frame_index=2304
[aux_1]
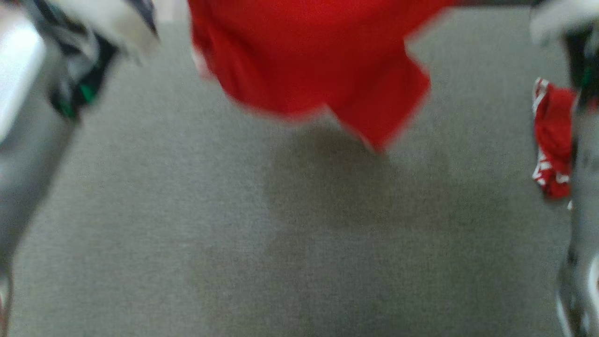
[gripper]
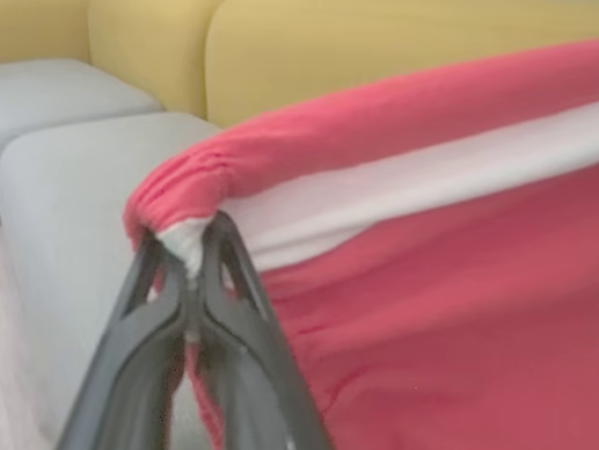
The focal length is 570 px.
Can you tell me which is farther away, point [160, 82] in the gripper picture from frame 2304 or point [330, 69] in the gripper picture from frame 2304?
Point [160, 82] in the gripper picture from frame 2304 sits farther back.

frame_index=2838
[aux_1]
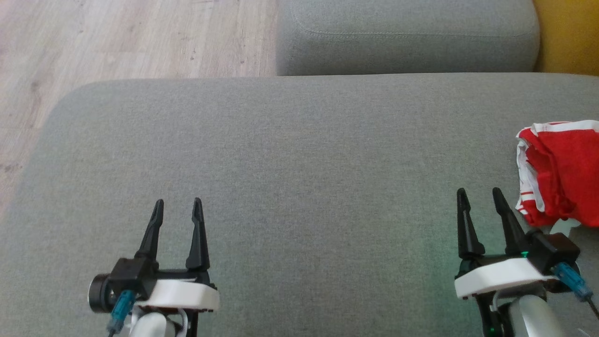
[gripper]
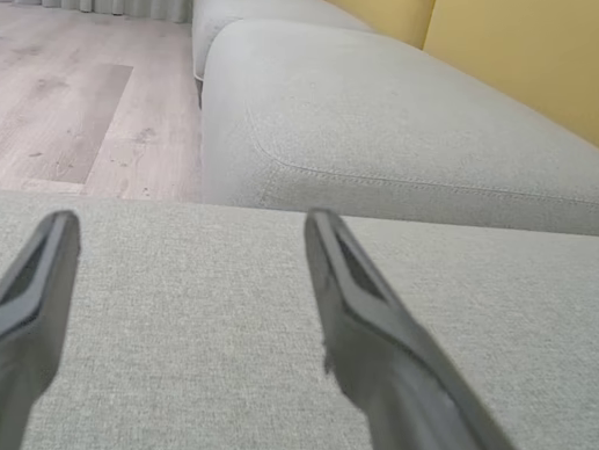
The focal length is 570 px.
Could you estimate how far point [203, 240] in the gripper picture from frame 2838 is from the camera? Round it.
Estimated at 0.4 m.

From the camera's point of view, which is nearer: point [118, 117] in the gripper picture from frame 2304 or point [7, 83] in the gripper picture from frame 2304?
Point [118, 117] in the gripper picture from frame 2304 is closer to the camera.

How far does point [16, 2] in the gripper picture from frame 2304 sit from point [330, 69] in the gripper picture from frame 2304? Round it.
It's about 1.9 m.

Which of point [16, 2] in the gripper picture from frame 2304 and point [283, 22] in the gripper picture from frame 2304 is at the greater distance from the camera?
It would be point [16, 2] in the gripper picture from frame 2304.

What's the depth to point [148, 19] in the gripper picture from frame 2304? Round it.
Approximately 1.7 m.

